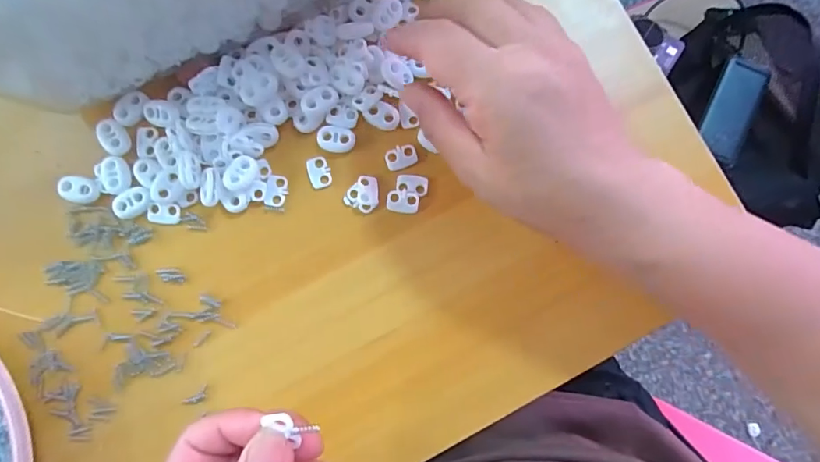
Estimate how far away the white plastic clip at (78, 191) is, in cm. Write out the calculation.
Edges: (56, 185), (101, 194)
True size ≈ 2.6 cm
Size in the image = √((101 - 56)² + (194 - 185)²) = 46 px
Focal length ≈ 460 px
Distance = focal length × true size / size in the image = 460 × 2.6 / 46 = 26.0 cm
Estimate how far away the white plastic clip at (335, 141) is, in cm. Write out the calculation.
Edges: (316, 139), (355, 139)
True size ≈ 2.3 cm
Size in the image = 355 - 316 = 39 px
Distance = focal length × true size / size in the image = 460 × 2.3 / 39 = 27.1 cm
